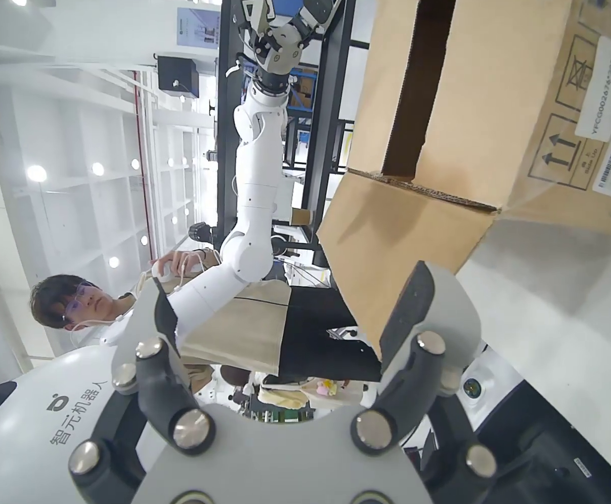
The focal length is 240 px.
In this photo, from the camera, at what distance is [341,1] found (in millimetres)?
667

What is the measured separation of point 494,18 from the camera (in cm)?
14.6

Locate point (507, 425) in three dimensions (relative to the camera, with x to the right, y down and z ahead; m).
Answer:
(0.459, 0.396, 0.531)

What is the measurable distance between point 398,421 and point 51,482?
0.307 metres

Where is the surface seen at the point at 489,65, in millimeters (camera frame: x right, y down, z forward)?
(119, -120, 150)

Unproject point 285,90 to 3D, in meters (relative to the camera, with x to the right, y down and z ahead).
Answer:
(-0.040, -0.305, 0.457)

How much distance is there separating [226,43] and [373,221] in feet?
2.409

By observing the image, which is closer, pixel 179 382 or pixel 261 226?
pixel 179 382

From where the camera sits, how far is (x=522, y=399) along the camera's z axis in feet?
1.673

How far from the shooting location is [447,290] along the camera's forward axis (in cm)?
8.2

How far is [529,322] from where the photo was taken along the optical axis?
0.863 feet

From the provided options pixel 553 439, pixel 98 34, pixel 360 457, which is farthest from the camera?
pixel 98 34

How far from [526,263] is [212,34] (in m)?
4.163

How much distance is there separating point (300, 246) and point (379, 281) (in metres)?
0.728

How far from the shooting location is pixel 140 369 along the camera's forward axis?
6.9cm

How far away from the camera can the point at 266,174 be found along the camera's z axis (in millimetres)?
511

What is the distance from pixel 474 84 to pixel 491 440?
0.740m

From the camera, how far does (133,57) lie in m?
2.865

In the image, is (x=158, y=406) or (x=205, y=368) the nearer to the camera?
(x=158, y=406)

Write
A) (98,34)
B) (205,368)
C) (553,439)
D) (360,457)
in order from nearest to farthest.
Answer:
(360,457), (553,439), (205,368), (98,34)

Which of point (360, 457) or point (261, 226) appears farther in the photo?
point (261, 226)

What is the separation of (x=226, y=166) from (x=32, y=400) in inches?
27.12

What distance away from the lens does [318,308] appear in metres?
0.988
